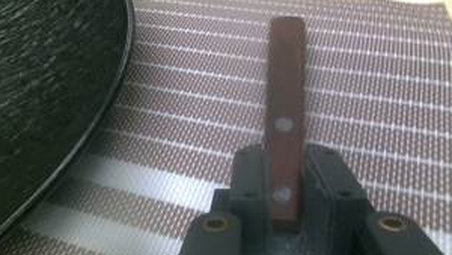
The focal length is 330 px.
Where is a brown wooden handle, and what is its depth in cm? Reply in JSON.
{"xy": [287, 43], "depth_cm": 12.5}
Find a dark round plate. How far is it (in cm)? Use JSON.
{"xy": [33, 27], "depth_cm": 15.2}
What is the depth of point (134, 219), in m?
0.11
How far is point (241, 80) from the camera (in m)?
0.14
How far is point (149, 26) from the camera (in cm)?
16.8
